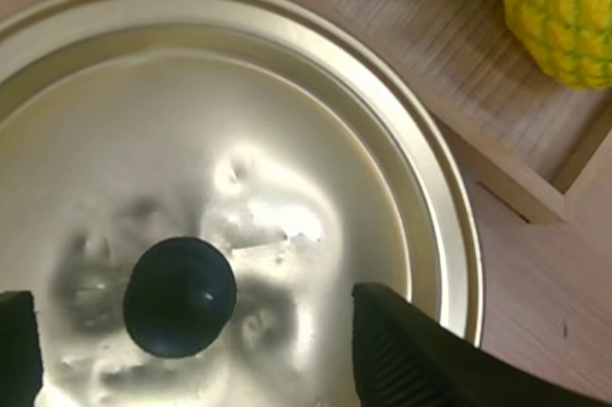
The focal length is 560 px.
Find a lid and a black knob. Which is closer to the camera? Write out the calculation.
Lid: pixel (127, 117), depth: about 15.0 cm
Black knob: pixel (181, 295), depth: about 12.1 cm
Comparison: 12.1 < 15.0
Closer: black knob
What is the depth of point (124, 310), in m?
0.124
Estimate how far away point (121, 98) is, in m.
0.150
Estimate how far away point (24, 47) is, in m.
0.141
